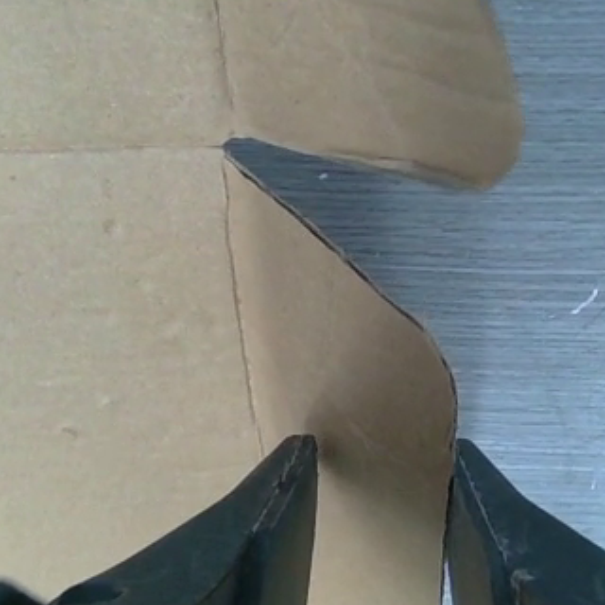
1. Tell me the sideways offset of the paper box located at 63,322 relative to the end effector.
11.1 centimeters left.
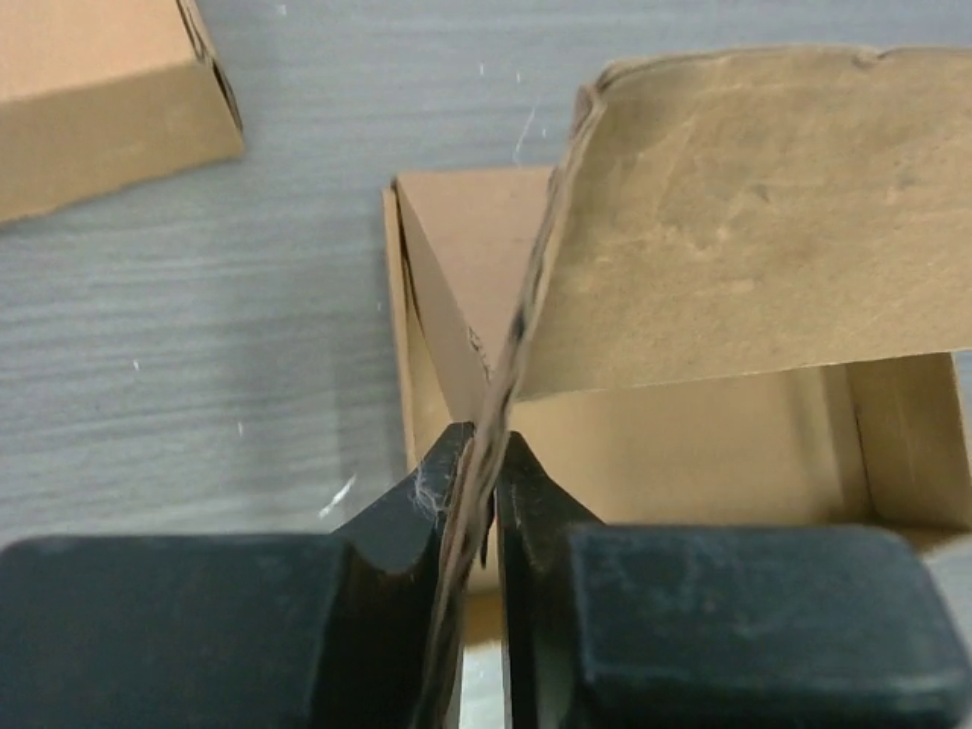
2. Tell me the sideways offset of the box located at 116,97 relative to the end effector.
14.8 centimeters left.
